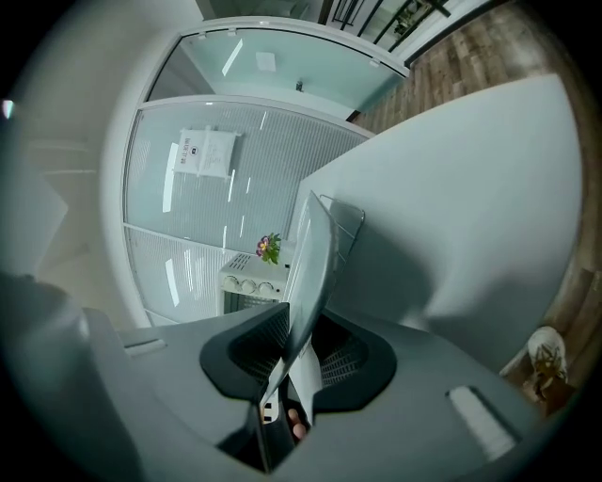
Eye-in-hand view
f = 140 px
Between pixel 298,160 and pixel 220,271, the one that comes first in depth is pixel 220,271.
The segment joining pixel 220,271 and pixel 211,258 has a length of 712 millimeters.
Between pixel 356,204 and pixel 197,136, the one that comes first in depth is pixel 356,204.
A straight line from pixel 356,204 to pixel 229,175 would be 953 millimeters long.
